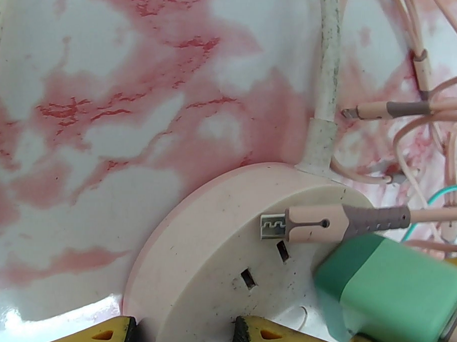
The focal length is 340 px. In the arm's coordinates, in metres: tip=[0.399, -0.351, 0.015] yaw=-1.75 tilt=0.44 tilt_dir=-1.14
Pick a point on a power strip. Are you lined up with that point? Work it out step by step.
Power strip: pixel (203, 270)
Spot straight below the gripper: (166, 319)
Error right in the picture: about 0.005 m
Error up in the picture: about 0.022 m
Picture right, in the arm's axes = (cos(yaw), sin(yaw)) = (cos(-1.75), sin(-1.75)) = (-0.178, -0.984)
Picture up, in the arm's axes = (-sin(yaw), cos(yaw)) = (0.984, -0.178)
Move = error right * picture right + error up * picture up = 0.005 * (-0.178, -0.984) + 0.022 * (0.984, -0.178) = (0.021, -0.009) m
New position = tip + move = (0.399, -0.351) + (0.021, -0.009) = (0.420, -0.360) m
Length of the move = sqrt(0.021^2 + (-0.009)^2) = 0.023 m
Lined up (within 0.02 m)? 0.023 >= 0.02, so no
